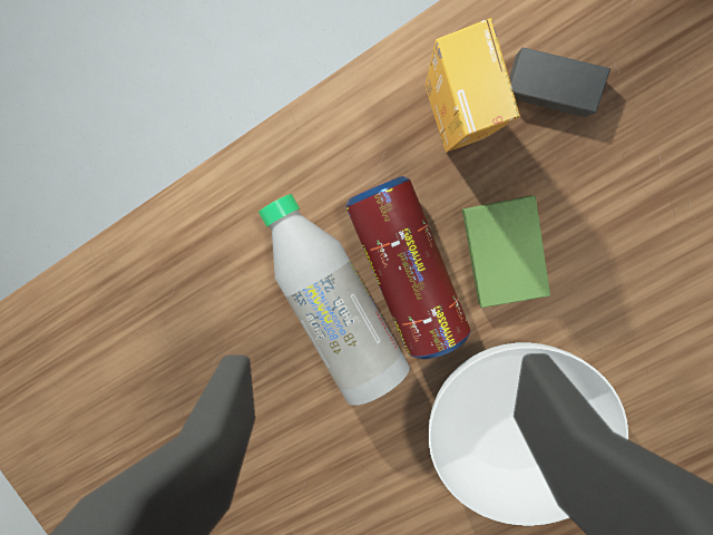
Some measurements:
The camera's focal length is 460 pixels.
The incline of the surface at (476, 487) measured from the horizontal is 62°.
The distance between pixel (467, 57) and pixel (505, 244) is 15.7 cm.
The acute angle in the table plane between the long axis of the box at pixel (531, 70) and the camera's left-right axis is 14°.
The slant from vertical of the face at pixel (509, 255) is 90°.
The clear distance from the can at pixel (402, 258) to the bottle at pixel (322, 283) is 0.4 cm.
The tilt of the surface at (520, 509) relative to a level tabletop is 74°.
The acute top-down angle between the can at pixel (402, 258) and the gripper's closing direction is 67°.
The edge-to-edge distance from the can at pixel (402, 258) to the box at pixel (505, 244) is 1.6 cm.
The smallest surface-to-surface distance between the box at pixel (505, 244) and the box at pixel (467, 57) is 4.7 cm.
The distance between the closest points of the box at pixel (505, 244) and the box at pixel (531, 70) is 6.6 cm.
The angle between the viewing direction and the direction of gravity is 11°.
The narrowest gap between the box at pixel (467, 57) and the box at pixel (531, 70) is 2.3 cm.
